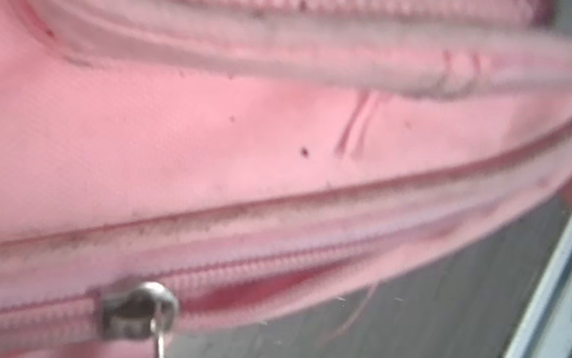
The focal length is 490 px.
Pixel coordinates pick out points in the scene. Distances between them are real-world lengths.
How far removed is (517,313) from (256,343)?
0.145 metres

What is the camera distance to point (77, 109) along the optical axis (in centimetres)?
7.5

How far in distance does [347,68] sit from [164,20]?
1.23 inches

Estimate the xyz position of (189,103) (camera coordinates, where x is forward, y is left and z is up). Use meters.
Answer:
(0.082, 0.017, 0.012)

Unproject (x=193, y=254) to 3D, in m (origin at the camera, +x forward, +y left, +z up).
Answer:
(0.087, 0.017, -0.013)

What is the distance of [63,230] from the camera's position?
0.079 meters

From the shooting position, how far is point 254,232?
90 millimetres

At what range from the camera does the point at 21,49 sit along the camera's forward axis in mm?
70

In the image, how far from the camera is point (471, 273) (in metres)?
0.268

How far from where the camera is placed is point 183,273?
0.286 ft

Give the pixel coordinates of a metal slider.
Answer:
(139, 308)

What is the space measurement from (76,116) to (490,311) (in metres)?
0.249

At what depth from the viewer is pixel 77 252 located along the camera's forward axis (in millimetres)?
78

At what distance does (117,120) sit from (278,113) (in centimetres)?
2.8

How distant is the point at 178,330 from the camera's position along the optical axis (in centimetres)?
9.3
